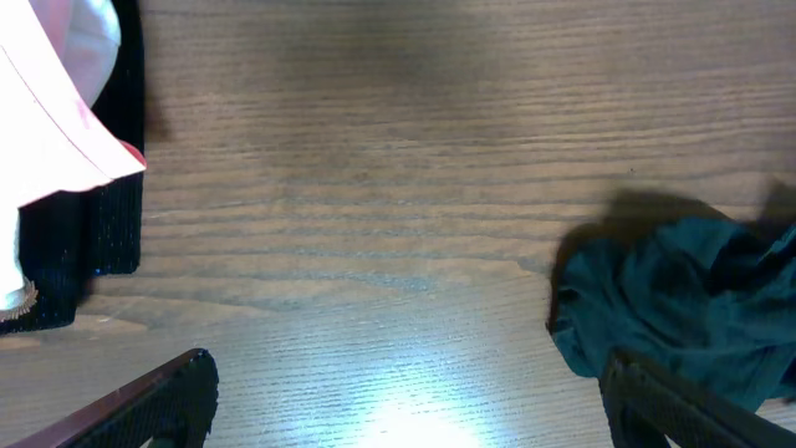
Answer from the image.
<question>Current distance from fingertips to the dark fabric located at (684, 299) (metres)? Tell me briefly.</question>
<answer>Approximately 0.241 metres.</answer>
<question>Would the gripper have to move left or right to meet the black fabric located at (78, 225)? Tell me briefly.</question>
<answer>Left.</answer>
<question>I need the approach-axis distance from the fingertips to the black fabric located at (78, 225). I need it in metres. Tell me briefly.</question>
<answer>The black fabric located at (78, 225): 0.127 metres.</answer>
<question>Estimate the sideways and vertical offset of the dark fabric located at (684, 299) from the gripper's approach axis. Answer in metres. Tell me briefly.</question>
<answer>Move 0.180 metres to the right and 0.082 metres down.</answer>
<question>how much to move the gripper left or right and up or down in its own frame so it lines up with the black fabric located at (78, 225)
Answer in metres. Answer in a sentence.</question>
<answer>The gripper should go 0.178 metres to the left and 0.026 metres down.</answer>
